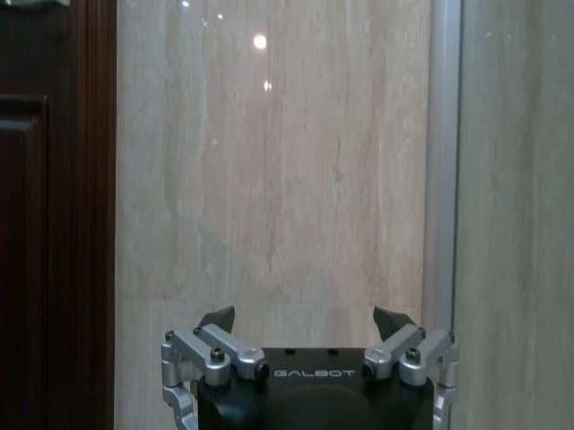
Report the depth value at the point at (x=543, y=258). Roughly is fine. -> 18 in from the camera.
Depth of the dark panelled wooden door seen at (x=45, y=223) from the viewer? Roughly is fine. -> I'd say 22 in.
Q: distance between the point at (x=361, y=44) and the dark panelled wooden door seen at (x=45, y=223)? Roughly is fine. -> 25 in
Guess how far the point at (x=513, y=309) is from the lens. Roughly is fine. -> Roughly 19 in.
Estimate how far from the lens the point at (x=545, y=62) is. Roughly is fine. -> Close to 18 in.
